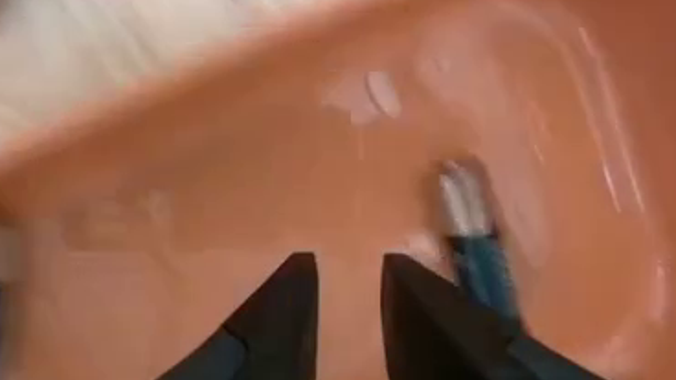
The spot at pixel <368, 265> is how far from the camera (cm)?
It's roughly 16.1cm from the lens.
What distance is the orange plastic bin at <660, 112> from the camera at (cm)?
Close to 15.0cm.
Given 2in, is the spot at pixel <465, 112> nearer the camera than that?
no
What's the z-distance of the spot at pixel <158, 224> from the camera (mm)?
Its depth is about 150mm.
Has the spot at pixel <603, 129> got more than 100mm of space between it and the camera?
yes
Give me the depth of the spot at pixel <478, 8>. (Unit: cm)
The spot at pixel <478, 8> sits about 15.2cm away.
